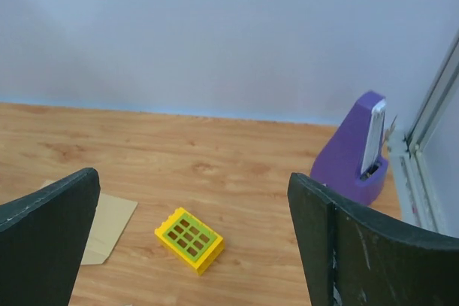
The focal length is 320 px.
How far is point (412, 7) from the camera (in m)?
0.522
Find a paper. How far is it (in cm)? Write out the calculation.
Location: (116, 208)
Edge pixels: (100, 263), (118, 198)
Span in the image = √((118 - 100)² + (263 - 198)²) = 67 px
Physical span ≈ 12.5 cm
Distance from the camera = focal length × physical span / span in the image = 320 × 12.5 / 67 = 59.7 cm
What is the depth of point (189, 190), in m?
0.622
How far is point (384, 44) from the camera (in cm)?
57.4
